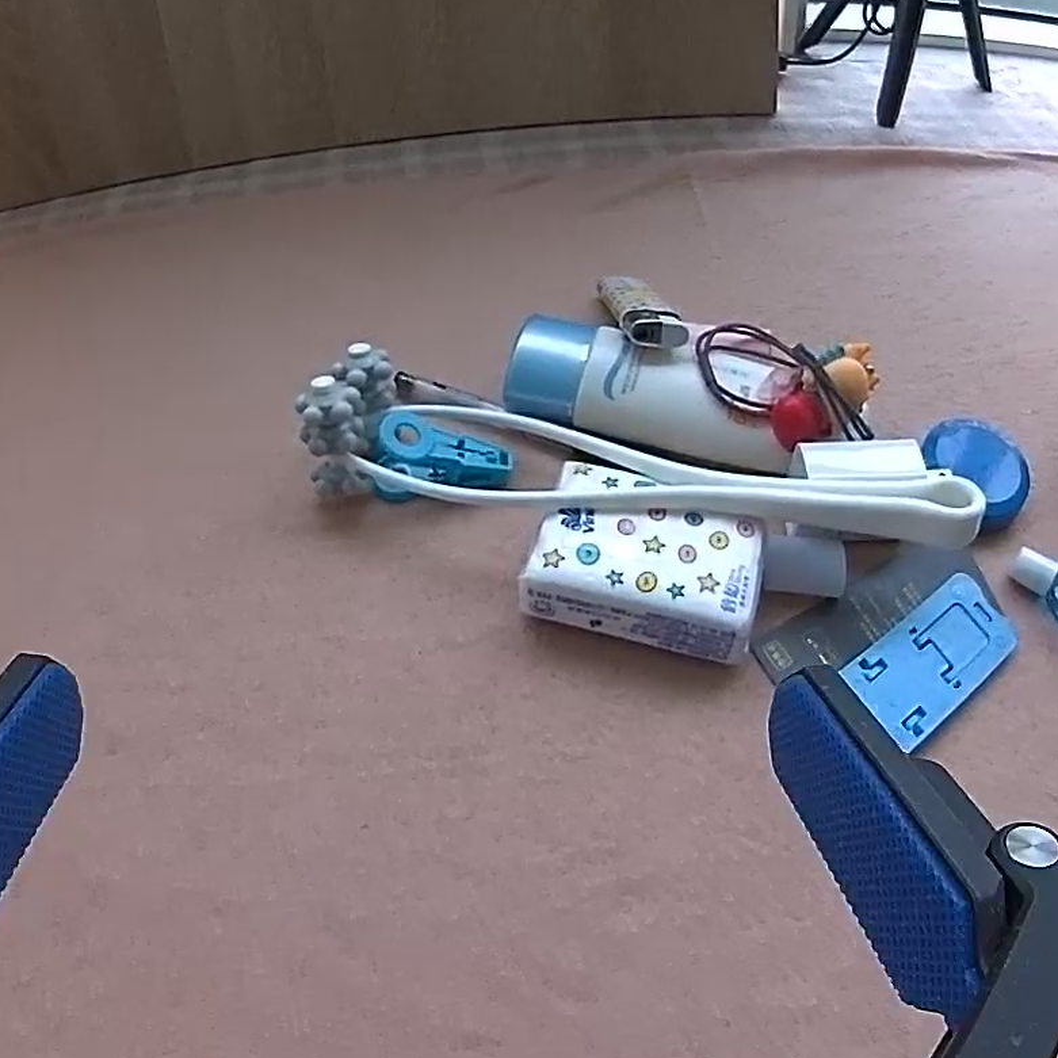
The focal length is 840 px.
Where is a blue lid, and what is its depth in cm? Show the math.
Position in the image: (546, 365)
Edge pixels: (534, 417), (558, 318)
Size in pixels = sqrt((558 - 534)**2 + (417 - 318)**2) = 102 px
Actual size ~ 4.0 cm
Depth = focal length * actual size / size in pixels = 840 * 4.0 / 102 = 32.9 cm
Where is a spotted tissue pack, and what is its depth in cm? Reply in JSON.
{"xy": [667, 579], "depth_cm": 24.2}
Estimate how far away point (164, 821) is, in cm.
24.1
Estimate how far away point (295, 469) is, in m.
0.334
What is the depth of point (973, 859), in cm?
6.0
